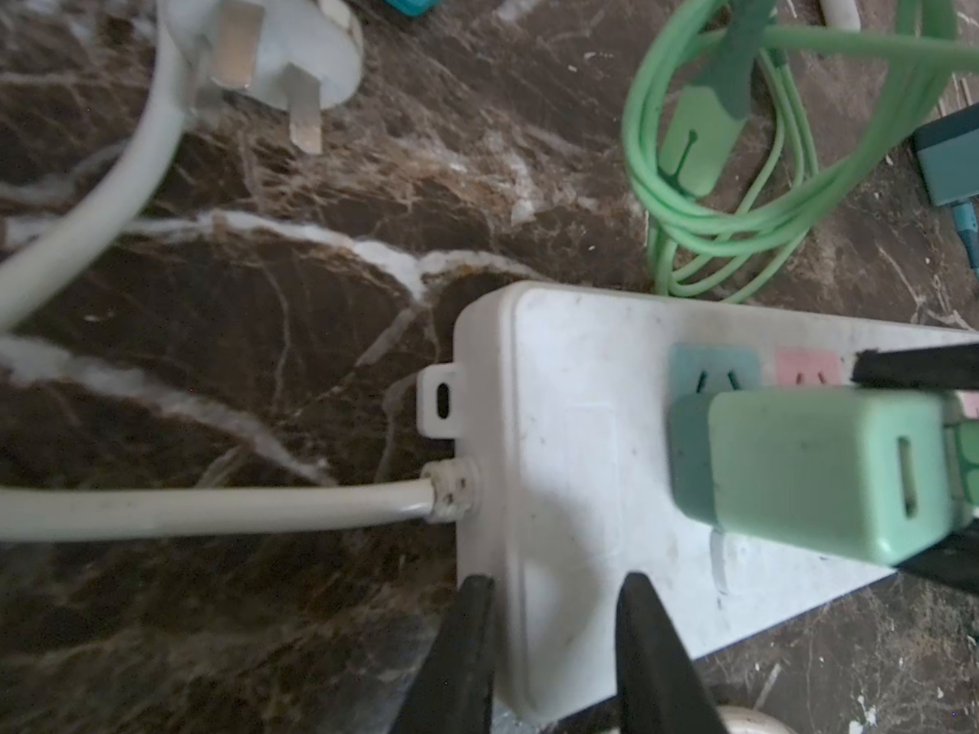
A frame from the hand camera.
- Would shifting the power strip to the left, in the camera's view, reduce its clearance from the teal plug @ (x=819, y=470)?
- no
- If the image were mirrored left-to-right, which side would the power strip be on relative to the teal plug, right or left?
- right
